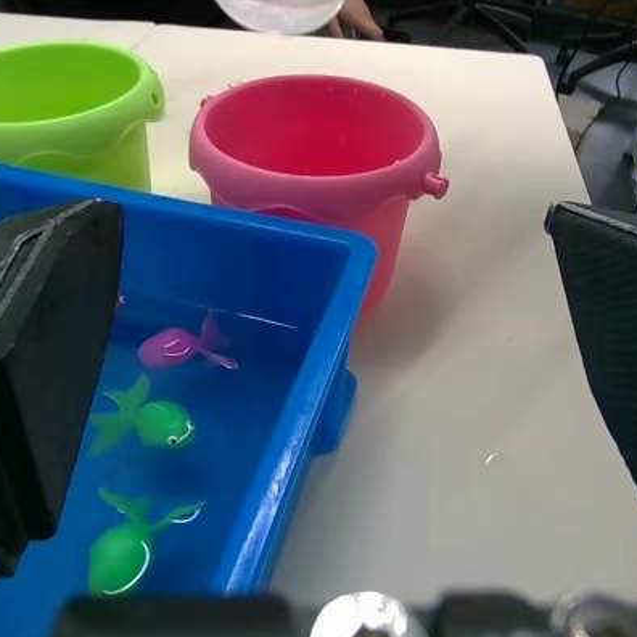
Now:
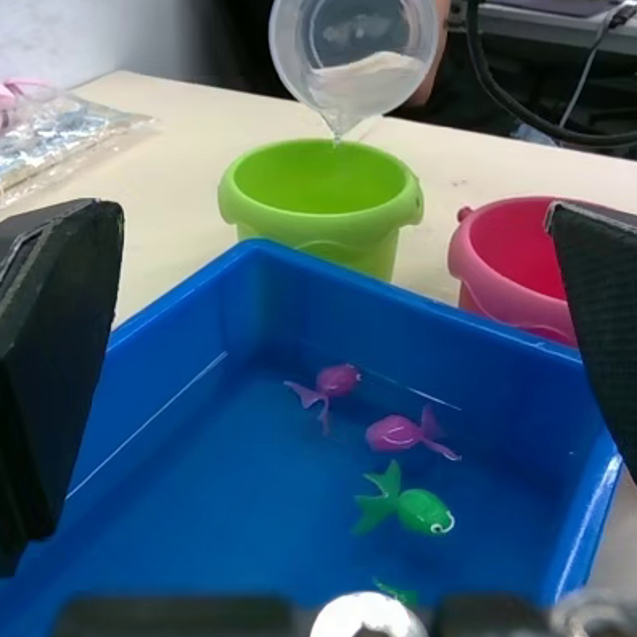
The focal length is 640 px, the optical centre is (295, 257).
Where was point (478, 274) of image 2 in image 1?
[214, 162]
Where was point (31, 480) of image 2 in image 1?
on the gripper
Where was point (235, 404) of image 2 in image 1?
out of view
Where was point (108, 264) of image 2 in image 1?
on the gripper
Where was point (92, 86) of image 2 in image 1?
out of view
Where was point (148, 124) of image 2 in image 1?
out of view
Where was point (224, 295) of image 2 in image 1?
out of view
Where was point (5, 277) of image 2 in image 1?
on the gripper
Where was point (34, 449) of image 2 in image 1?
on the gripper
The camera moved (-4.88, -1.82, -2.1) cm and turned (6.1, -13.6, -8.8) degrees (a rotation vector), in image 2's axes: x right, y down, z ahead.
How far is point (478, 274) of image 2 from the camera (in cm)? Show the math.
In image 1: (214, 162)
Lens distortion: small
Without the rotation = (214, 162) rotated by (-6.1, 13.6, 8.8) degrees = (376, 231)
Disparity in x = 376 − 478 = -102 px
Pixels from centre = 376 − 295 = 81 px
Depth = (focal length × move right − pixels from centre × move ahead) / disparity = (640 × (-4.88) − 81 × (-2.1)) / (-102) = (-3123.2 − (-170.1)) / (-102) = -2953.1 / (-102) = 29.0 cm
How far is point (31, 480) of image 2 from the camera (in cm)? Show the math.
In image 1: it moves with the camera, so can't triangulate
Depth by eye ≈ 6.5 cm
